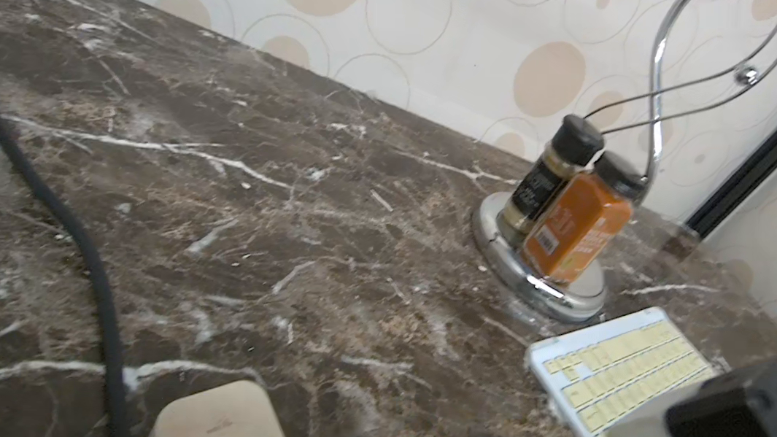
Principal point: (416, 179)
pos of the orange spice jar relative to cam, x right, y down, z forward, in meters
(0.140, 0.020, 0.386)
Along the camera axes (x right, y down, z forward), how far is the beige power strip from the camera in each direction? Give signed values in meters.
(-0.078, 0.091, 0.196)
